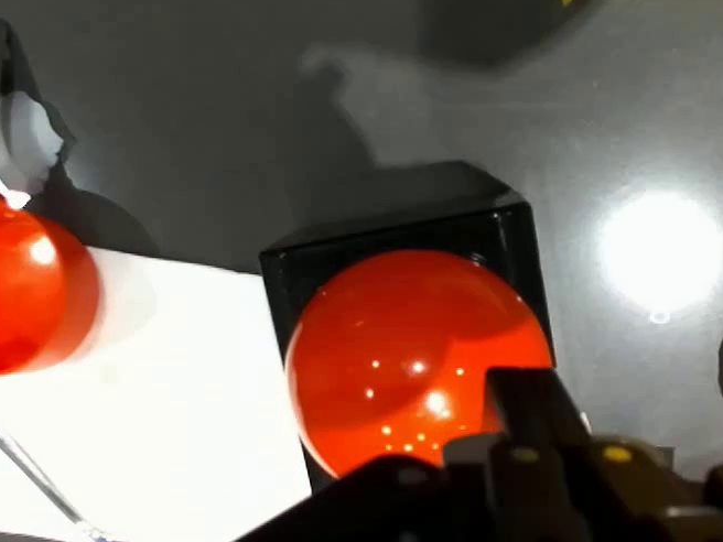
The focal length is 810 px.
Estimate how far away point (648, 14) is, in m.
0.316
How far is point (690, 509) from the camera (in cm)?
10.6
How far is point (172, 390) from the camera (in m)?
0.374
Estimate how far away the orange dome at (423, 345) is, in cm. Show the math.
Real size ≈ 8.3 cm
Edge pixels: (299, 428), (511, 287)
Size in the image = √((511 - 299)² + (428 - 287)²) = 255 px
Distance from the camera = focal length · real size / size in the image = 810 · 8.3 / 255 = 26.4 cm
